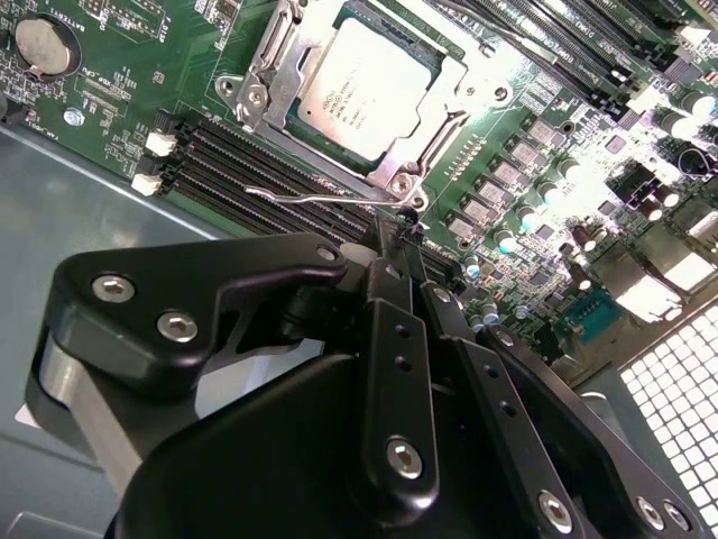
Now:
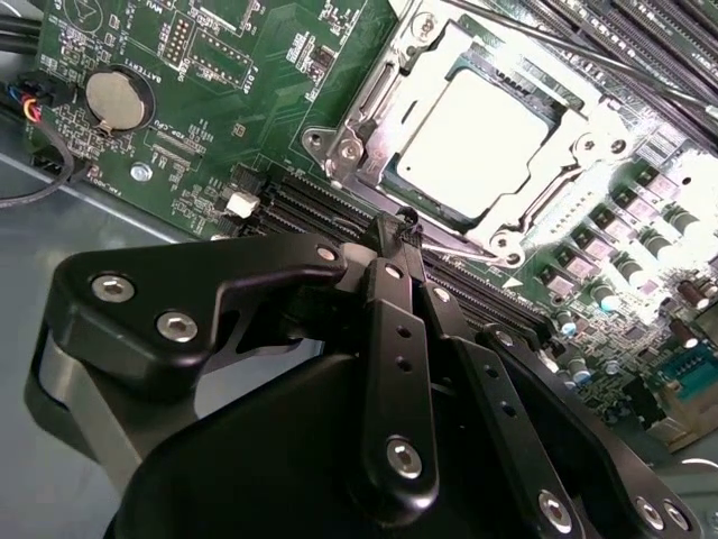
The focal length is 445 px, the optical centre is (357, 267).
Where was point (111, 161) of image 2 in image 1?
[46, 106]
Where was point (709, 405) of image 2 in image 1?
[603, 344]
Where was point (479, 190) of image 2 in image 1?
[375, 133]
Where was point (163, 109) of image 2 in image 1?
[89, 57]
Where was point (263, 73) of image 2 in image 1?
[175, 23]
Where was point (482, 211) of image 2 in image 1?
[380, 154]
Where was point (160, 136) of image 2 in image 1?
[89, 83]
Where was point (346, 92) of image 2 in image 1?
[250, 41]
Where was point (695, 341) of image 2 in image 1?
[588, 283]
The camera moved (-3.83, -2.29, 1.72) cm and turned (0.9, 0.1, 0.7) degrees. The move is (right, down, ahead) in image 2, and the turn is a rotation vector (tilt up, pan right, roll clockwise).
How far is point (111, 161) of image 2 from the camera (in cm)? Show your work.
Same point in image 1: (46, 106)
Lens distortion: small
Without the rotation = (46, 106) rotated by (-0.9, -0.1, -0.7) degrees = (45, 117)
Disparity in x = 45 − 111 = -66 px
Pixels from centre = 45 − 357 = -312 px
Depth = (focal length × move right − pixels from centre × move ahead) ÷ disparity = (445 × (-3.83) − (-312) × 1.72) ÷ (-66) = (-1704.35 − (-536.64)) ÷ (-66) = -1167.71 ÷ (-66) = 17.7 cm
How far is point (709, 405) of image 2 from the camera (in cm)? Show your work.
Same point in image 1: (603, 344)
Lens distortion: small
Without the rotation = (603, 344) rotated by (-0.9, -0.1, -0.7) degrees = (604, 348)
Disparity in x = 604 − 709 = -105 px
Pixels from centre = 604 − 357 = 247 px
Depth = (focal length × move right − pixels from centre × move ahead) ÷ disparity = (445 × (-3.83) − 247 × 1.72) ÷ (-105) = (-1704.35 − 424.84) ÷ (-105) = -2129.19 ÷ (-105) = 20.3 cm
